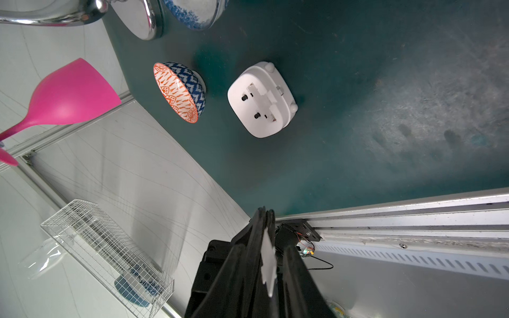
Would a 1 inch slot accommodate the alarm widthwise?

no

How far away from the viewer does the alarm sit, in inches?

9.5 inches

